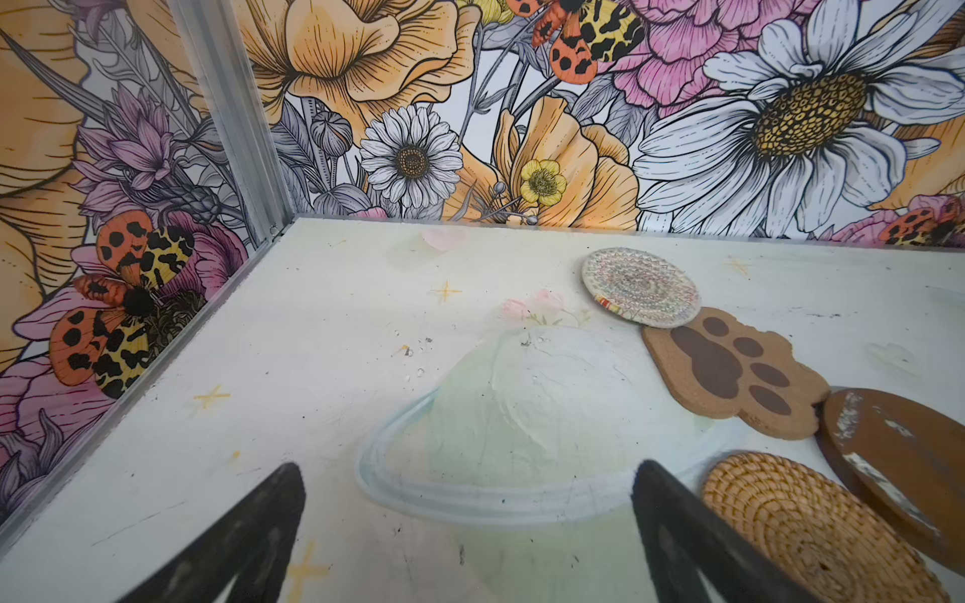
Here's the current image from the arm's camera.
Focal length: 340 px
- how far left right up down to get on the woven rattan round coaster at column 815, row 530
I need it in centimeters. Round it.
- right: 19 centimetres, then down: 10 centimetres
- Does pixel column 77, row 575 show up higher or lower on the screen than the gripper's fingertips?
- lower
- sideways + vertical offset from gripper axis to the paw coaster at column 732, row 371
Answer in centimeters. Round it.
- right: 20 centimetres, then down: 8 centimetres
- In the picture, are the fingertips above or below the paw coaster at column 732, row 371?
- below
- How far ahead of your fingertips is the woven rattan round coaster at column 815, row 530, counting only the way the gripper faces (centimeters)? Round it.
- around 5 centimetres
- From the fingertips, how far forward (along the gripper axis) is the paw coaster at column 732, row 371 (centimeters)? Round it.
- around 14 centimetres
